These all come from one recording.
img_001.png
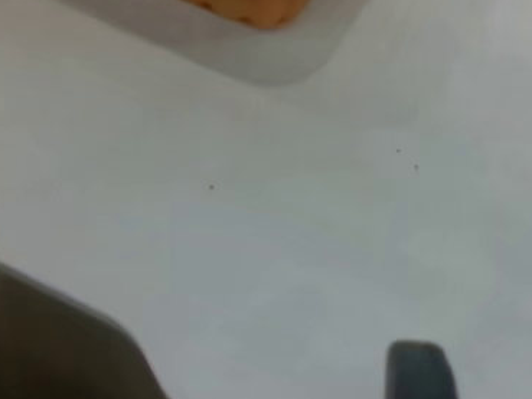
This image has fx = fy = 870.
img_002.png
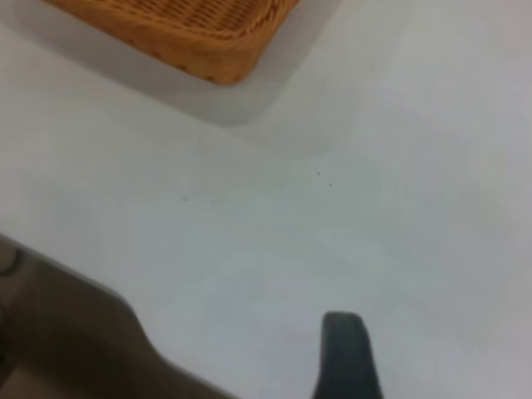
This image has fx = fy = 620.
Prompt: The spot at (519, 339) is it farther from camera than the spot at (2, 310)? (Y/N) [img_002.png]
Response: N

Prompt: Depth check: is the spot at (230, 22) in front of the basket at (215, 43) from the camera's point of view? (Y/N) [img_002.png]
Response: N

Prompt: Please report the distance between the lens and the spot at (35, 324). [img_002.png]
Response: 125.7 cm

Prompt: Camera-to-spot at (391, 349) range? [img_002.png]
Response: 42.2 cm

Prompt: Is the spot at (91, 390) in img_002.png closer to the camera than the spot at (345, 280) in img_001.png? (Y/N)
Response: N

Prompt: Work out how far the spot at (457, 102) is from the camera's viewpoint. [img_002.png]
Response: 51.6 cm

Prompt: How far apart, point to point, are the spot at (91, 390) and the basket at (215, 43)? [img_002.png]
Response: 98.3 cm

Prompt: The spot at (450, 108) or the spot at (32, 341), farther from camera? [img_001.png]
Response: the spot at (32, 341)

